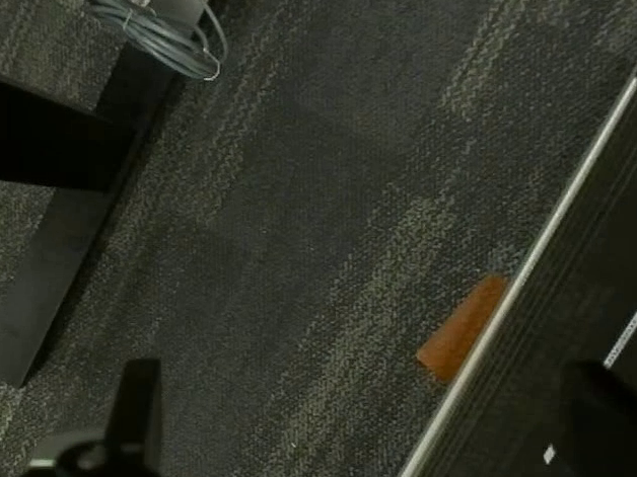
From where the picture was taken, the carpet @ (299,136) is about 891 mm away.
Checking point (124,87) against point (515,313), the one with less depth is point (515,313).
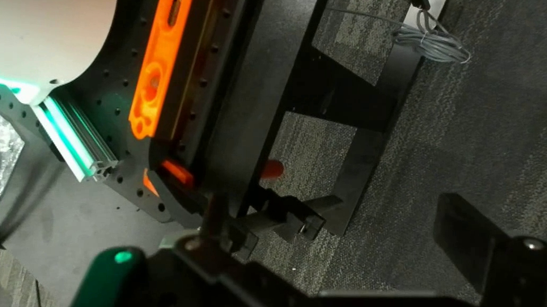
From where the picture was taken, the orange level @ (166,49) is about 263 mm away.
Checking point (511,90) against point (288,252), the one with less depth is point (511,90).
